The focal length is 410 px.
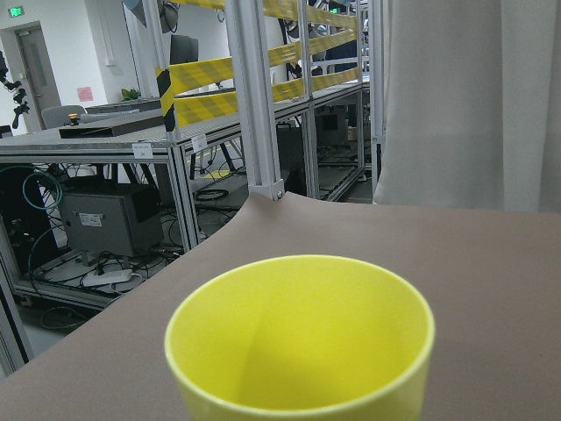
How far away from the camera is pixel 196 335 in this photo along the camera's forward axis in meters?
0.138

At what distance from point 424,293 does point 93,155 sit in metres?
1.425

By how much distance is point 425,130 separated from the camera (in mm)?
974

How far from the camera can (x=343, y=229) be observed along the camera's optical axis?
409 mm

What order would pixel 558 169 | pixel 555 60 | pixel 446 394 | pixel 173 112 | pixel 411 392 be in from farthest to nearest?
pixel 173 112, pixel 558 169, pixel 555 60, pixel 446 394, pixel 411 392

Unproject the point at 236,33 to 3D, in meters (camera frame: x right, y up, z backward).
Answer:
(-0.048, 0.192, -0.438)

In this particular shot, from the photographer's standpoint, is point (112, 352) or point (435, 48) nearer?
point (112, 352)

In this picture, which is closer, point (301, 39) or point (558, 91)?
point (558, 91)

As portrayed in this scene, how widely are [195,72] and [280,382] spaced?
1.377m

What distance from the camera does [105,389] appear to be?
23.1cm

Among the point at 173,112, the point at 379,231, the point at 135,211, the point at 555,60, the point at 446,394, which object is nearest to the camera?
the point at 446,394

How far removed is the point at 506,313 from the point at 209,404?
0.745ft

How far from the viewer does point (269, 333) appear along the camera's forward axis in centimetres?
16.2

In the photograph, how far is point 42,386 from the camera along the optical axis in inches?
9.38

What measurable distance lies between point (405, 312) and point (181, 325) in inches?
2.84

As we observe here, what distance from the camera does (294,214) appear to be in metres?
0.453

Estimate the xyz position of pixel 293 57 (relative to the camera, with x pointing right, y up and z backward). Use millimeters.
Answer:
(66, 810, -2130)

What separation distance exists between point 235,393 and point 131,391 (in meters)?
0.103

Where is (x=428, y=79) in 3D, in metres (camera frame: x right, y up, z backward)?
(0.341, 0.307, -0.939)

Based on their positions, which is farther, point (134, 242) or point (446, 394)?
point (134, 242)

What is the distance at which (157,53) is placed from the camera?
1.237 metres

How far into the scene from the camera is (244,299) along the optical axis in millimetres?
156

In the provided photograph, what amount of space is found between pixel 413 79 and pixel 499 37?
0.621 ft
